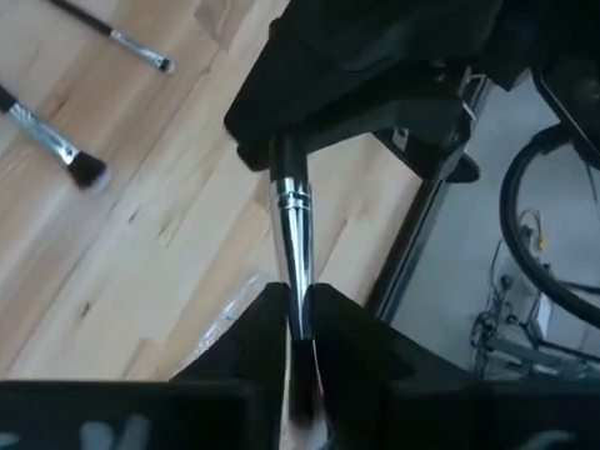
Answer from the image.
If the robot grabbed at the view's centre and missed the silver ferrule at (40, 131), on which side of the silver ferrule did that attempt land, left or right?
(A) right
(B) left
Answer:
A
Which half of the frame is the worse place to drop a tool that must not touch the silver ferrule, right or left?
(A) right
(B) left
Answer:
B
